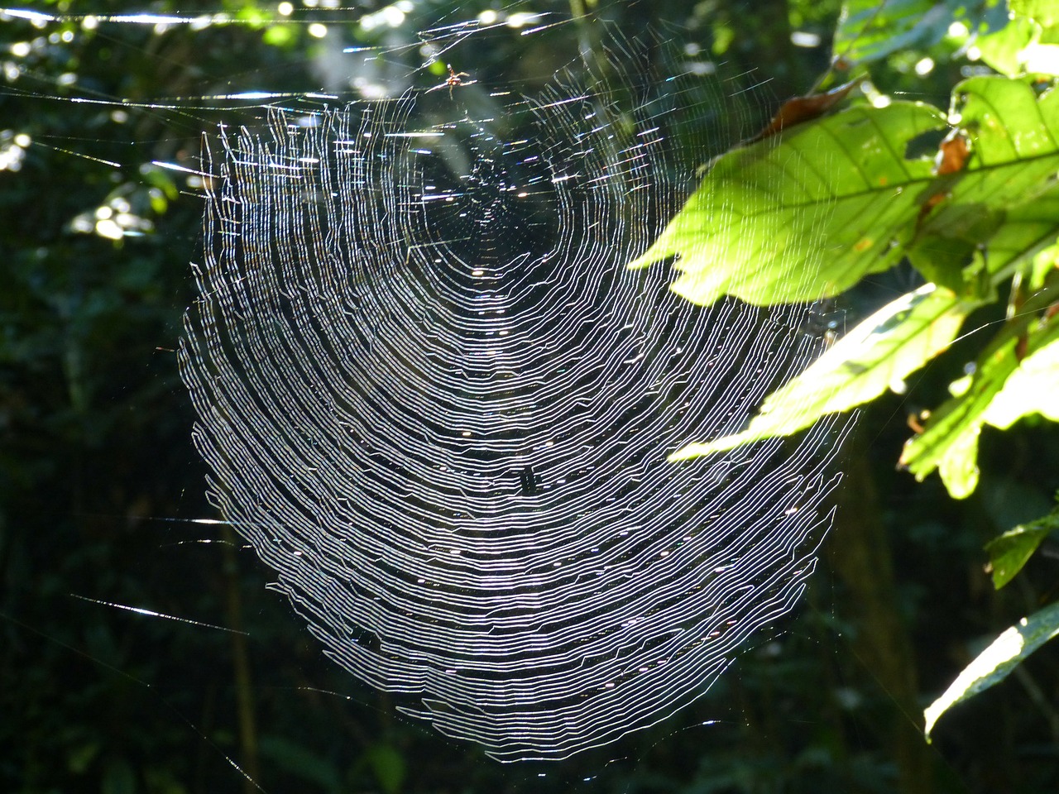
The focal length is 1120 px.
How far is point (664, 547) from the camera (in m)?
0.930
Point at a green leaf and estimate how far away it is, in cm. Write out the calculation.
Pixel: (802, 208)
Endpoints: (630, 265), (944, 126)
Apparent size = √((944 - 630)² + (265 - 126)²) = 343 px
Physical size ≈ 21.0 cm
Depth = focal length × physical size / apparent size = 1120 × 21.0 / 343 = 68.6 cm
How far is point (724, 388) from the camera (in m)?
0.879
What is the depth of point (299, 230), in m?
1.032
